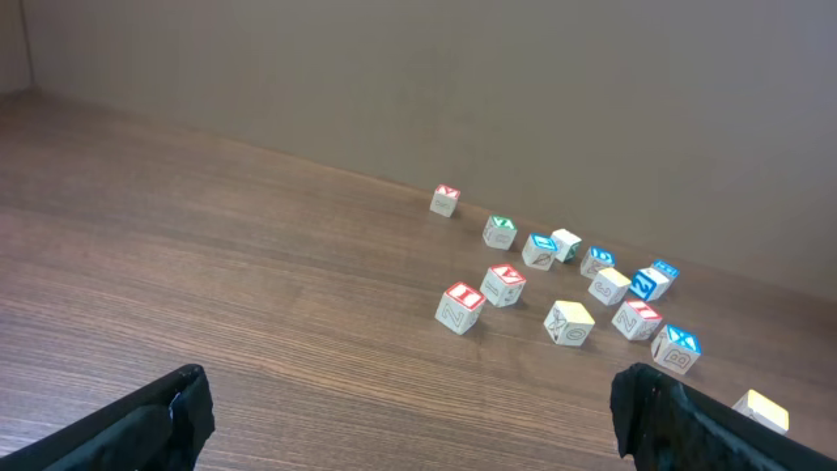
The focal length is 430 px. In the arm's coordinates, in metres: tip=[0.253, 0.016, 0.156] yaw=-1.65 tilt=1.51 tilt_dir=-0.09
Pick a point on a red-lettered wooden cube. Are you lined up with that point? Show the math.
Red-lettered wooden cube: at (463, 300)
Going straight down, the gripper lands: below the picture
Error right in the picture ≈ 0.078 m
Error up in the picture ≈ 0.231 m
Picture right, in the arm's axes = (cos(yaw), sin(yaw)) = (cos(-1.65), sin(-1.65)) = (-0.079, -0.997)
Picture up, in the arm's axes = (-sin(yaw), cos(yaw)) = (0.997, -0.079)
Move = error right × picture right + error up × picture up = 0.078 × (-0.079, -0.997) + 0.231 × (0.997, -0.079) = (0.224, -0.096) m
Target = tip + move = (0.253, 0.016) + (0.224, -0.096) = (0.477, -0.080) m
Distance to move = √(0.224² + (-0.096)²) = 0.244 m
Lined up (within 0.02 m)? 0.244 ≥ 0.02, so no
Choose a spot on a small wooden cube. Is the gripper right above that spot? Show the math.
Small wooden cube: at (608, 287)
Going straight down, the gripper lands: below the picture
Error right in the picture ≈ 0.263 m
Error up in the picture ≈ 0.328 m
Picture right, in the arm's axes = (cos(yaw), sin(yaw)) = (cos(-1.65), sin(-1.65)) = (-0.079, -0.997)
Picture up, in the arm's axes = (-sin(yaw), cos(yaw)) = (0.997, -0.079)
Move = error right × picture right + error up × picture up = 0.263 × (-0.079, -0.997) + 0.328 × (0.997, -0.079) = (0.306, -0.288) m
Target = tip + move = (0.253, 0.016) + (0.306, -0.288) = (0.559, -0.272) m
Distance to move = √(0.306² + (-0.288)²) = 0.420 m
Lined up (within 0.02 m)? 0.420 ≥ 0.02, so no
